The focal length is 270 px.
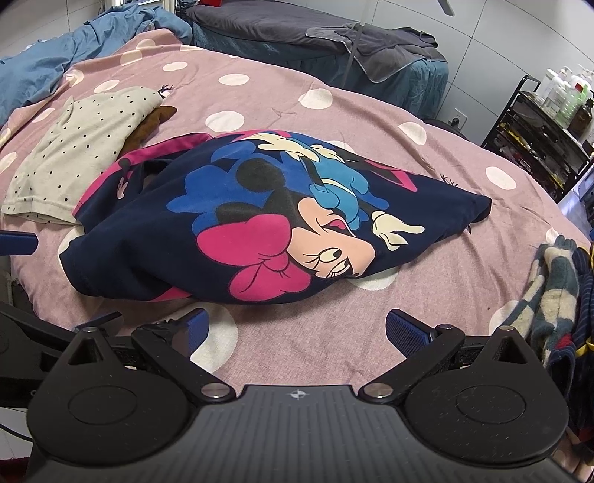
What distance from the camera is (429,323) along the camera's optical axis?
0.793 ft

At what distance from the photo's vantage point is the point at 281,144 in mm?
328

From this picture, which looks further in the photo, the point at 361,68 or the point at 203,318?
the point at 361,68

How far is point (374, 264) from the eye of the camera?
0.855 ft

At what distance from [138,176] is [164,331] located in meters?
0.286

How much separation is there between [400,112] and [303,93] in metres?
0.201

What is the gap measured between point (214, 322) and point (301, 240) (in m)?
0.106

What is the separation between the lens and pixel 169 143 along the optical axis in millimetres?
346

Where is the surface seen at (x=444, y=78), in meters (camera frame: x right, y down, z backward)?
(0.646, -0.721, -0.945)

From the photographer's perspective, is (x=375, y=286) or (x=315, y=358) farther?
(x=375, y=286)

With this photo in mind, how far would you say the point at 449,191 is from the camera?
335 mm

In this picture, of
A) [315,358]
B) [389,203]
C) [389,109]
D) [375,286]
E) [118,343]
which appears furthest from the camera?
[389,109]

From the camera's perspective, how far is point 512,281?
0.260m

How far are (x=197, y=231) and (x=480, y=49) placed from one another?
1465 millimetres

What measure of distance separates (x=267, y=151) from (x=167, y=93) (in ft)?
1.191

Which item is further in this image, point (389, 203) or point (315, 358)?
point (389, 203)

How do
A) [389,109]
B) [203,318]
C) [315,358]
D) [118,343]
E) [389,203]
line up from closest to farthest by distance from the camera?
[118,343] < [203,318] < [315,358] < [389,203] < [389,109]

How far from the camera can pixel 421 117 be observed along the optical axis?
1029 mm

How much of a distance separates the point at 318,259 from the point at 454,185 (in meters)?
0.285

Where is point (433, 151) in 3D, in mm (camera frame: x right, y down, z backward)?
(233, -154, -418)

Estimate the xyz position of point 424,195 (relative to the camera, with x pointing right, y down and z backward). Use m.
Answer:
(0.164, -0.059, -0.332)

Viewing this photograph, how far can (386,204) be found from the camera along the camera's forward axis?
12.65 inches

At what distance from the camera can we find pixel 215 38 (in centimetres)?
115.7
